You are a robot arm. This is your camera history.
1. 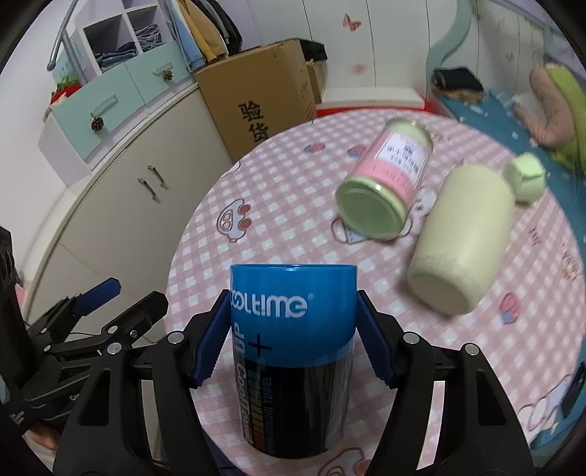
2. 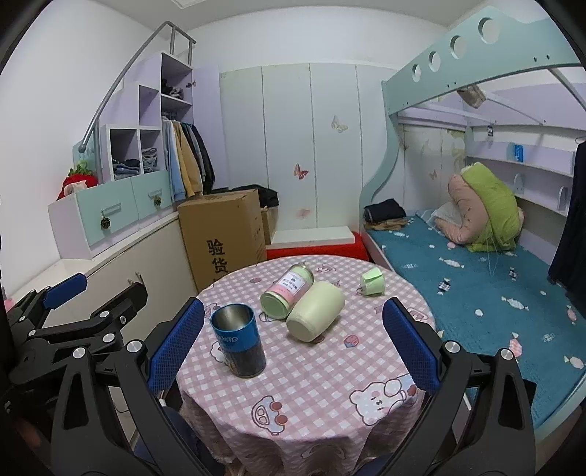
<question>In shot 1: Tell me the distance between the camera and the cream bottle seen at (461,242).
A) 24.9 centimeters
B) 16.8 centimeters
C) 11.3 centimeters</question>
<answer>C</answer>
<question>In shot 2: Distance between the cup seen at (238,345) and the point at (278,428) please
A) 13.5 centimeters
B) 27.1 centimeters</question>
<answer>A</answer>
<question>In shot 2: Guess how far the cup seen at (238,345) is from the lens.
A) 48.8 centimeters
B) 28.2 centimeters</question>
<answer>B</answer>
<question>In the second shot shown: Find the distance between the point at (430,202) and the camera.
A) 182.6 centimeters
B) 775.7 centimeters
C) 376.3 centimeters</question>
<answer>A</answer>
